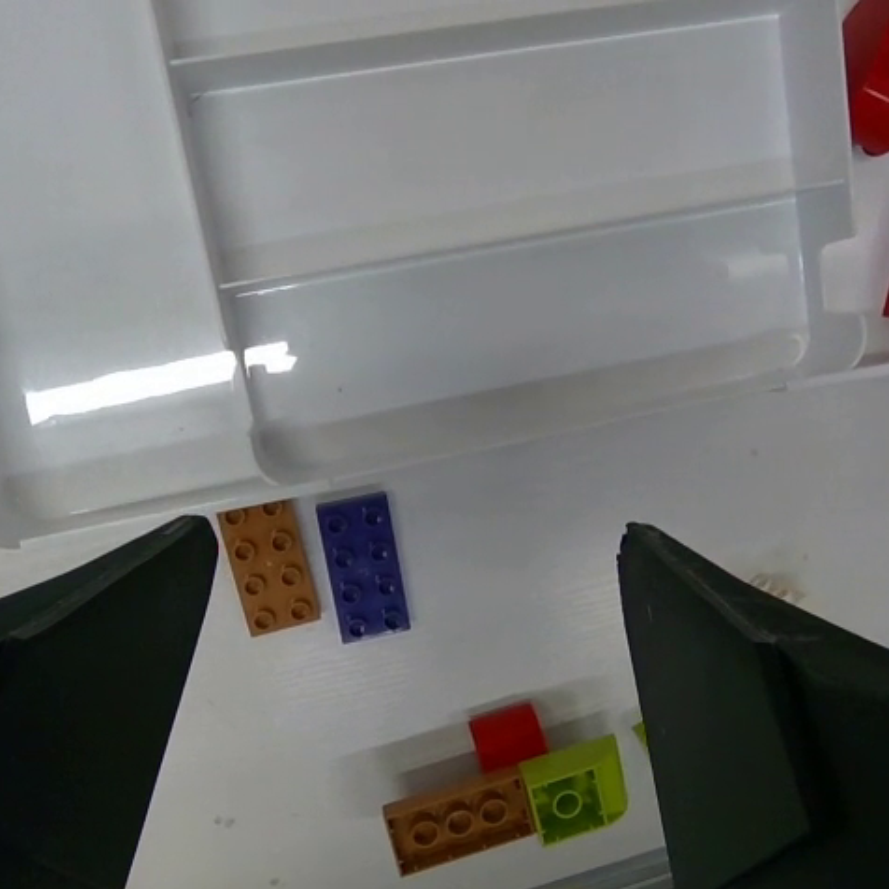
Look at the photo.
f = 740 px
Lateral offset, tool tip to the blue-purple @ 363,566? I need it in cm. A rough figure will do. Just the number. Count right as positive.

-3

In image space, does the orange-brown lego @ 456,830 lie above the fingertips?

no

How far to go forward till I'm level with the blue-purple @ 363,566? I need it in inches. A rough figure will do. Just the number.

3

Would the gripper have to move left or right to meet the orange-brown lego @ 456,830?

right

